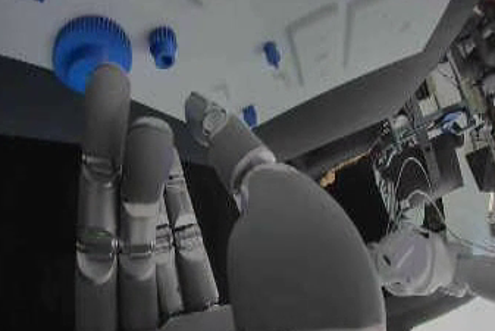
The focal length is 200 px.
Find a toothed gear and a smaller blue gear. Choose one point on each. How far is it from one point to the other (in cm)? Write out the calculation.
Toothed gear: at (91, 47), depth ≈ 10.3 cm
Smaller blue gear: at (163, 44), depth ≈ 12.4 cm
Gap in the image plane ≈ 4.6 cm
Depth gap = 12.4 - 10.3 = 2.1 cm
Distance = sqrt(gap in the image plane^2 + depth gap^2) = sqrt(4.6^2 + 2.1^2) = 5.1 cm
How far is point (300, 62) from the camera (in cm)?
19.3
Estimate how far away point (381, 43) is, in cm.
17.3
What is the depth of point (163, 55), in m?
0.13
